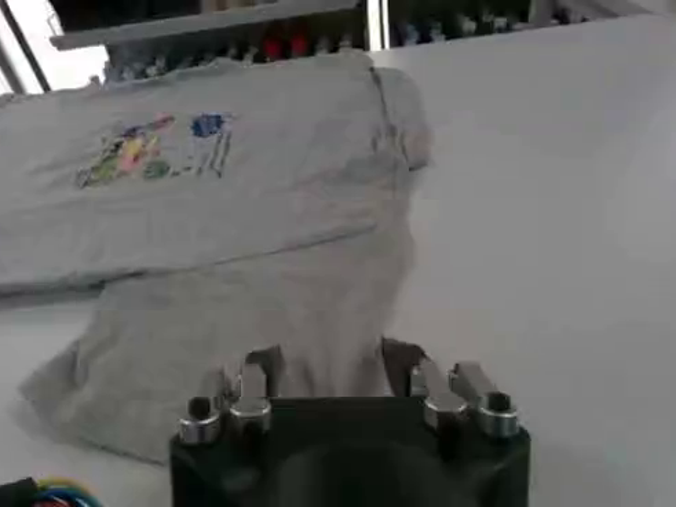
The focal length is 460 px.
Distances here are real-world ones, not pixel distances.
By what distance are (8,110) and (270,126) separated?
1.414ft

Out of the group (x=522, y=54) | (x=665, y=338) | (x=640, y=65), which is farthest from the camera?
(x=522, y=54)

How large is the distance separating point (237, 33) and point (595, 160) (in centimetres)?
138.3

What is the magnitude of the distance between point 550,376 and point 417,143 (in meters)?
0.238

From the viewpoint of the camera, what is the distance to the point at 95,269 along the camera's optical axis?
1.017 feet

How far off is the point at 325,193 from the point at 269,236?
6.2cm

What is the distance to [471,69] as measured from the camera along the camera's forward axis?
0.517 meters

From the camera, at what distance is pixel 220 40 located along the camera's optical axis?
1.477 m

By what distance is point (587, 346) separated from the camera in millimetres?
229

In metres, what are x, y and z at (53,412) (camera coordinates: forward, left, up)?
(0.232, 0.151, -0.084)

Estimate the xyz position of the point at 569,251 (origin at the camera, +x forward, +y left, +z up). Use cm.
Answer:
(28.0, -14.0, 0.1)

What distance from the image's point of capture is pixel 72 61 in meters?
1.961

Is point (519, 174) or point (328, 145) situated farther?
point (328, 145)

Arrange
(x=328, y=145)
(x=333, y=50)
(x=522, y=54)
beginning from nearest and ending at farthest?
(x=328, y=145) → (x=522, y=54) → (x=333, y=50)

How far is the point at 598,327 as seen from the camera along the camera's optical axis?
23.6 cm

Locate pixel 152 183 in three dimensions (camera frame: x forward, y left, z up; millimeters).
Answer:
(406, 168, 62)

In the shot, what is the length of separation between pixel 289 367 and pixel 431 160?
0.727 ft

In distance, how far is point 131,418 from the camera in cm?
22.4

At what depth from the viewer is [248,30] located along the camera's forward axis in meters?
1.454

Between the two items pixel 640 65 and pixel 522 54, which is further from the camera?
pixel 522 54

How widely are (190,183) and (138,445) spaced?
242 millimetres

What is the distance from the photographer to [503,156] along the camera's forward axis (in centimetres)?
37.2
